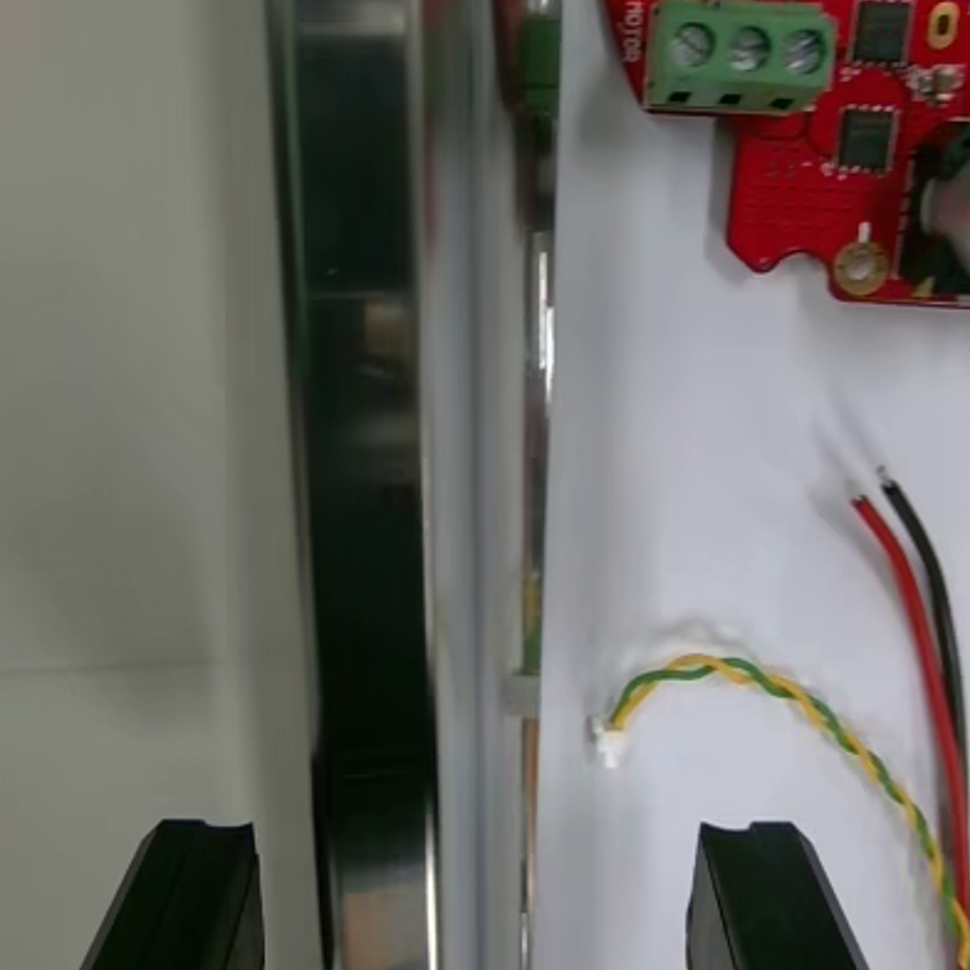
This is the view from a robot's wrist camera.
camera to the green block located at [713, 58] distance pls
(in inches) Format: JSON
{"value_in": 3.5}

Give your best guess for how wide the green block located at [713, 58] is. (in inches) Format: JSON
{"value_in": 0.4}

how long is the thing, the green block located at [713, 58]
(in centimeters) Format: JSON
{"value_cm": 1.7}

